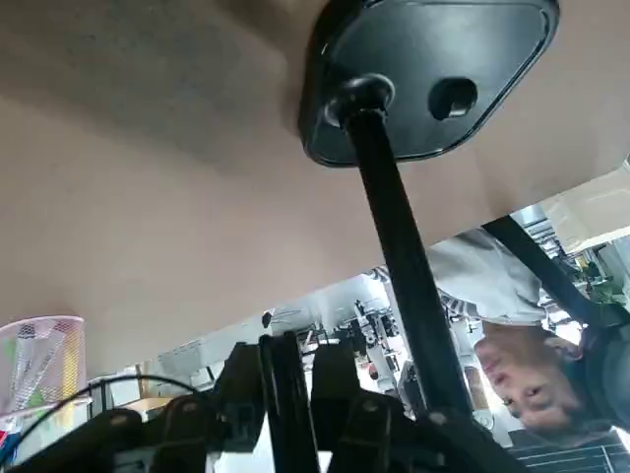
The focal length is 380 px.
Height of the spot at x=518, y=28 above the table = 1.9cm.
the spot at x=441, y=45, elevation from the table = 1.7cm.
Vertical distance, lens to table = 14.7cm.
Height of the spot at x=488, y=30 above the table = 1.8cm.
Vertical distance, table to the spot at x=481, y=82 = 2.0cm.
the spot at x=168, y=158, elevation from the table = 0.0cm.
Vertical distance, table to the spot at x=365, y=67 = 1.7cm.
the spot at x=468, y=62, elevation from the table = 1.8cm.
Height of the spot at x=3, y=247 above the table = 0.0cm.
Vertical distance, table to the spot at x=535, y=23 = 1.9cm.
